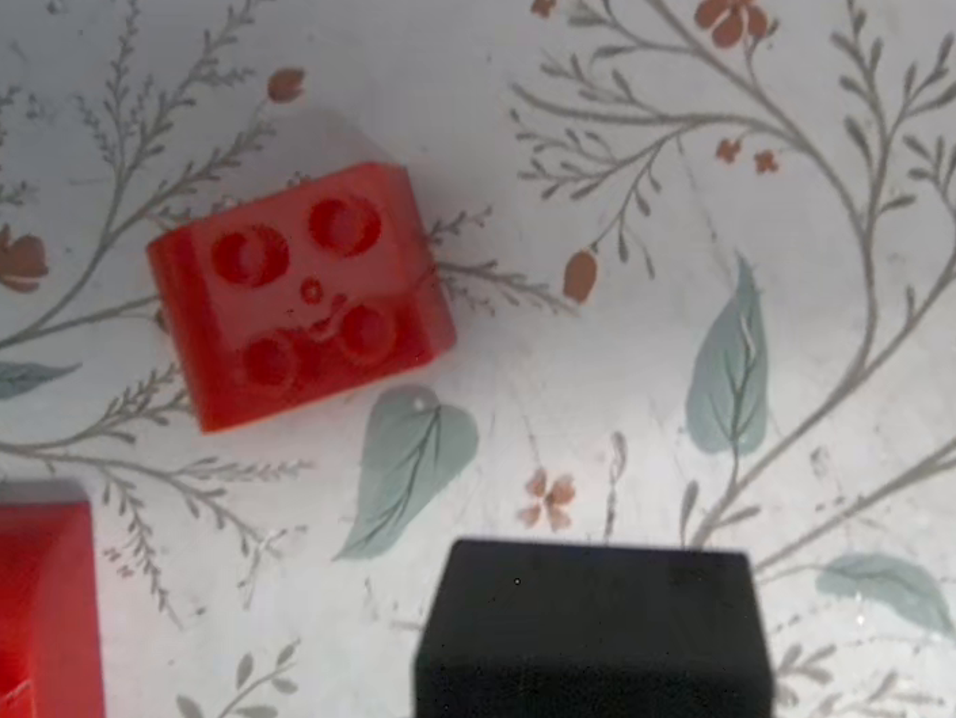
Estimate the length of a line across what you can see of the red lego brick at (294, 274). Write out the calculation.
Actual size ≈ 3.1 cm
Opposite edges: (270, 197), (333, 394)
Size in the image = √((333 − 270)² + (394 − 197)²) = 207 px
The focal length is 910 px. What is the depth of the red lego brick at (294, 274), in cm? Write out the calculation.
Distance = focal length × actual size / size in the image = 910 × 3.1 / 207 = 13.6 cm
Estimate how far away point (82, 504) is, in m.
0.166
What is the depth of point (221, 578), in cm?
16.6
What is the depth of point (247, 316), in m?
0.146
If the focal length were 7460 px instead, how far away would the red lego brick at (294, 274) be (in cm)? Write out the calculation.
Distance = focal length × actual size / size in the image = 7460 × 3.1 / 207 = 111.7 cm
